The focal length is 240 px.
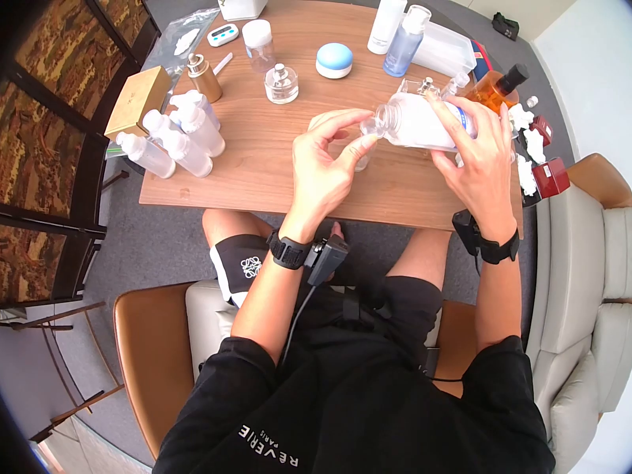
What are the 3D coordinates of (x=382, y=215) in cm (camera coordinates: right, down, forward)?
(10.0, -3.3, 35.8)

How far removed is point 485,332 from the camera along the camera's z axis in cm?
29.7

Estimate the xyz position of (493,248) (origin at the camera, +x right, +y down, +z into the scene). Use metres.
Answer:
(0.216, 0.015, 0.240)

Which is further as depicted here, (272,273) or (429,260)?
(429,260)

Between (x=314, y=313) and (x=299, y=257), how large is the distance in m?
0.224

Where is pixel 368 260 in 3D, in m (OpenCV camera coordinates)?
(0.208, 0.093, 0.946)

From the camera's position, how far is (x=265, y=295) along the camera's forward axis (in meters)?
0.306

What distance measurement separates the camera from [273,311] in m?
0.312

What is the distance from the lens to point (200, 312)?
562mm

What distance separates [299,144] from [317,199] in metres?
0.062

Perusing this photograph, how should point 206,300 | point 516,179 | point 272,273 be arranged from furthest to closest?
point 206,300
point 516,179
point 272,273

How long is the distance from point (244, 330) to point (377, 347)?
0.241 meters

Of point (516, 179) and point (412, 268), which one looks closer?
point (516, 179)

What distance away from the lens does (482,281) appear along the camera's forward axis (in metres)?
0.291

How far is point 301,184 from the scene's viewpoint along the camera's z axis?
254 mm

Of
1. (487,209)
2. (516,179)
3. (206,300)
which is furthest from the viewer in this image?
(206,300)

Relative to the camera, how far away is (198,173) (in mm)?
350

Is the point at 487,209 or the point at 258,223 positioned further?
the point at 258,223

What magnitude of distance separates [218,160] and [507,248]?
43.7cm

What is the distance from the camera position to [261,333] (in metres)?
0.317

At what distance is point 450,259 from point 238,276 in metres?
0.883

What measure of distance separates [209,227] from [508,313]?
1.990 feet

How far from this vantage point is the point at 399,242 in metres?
0.980
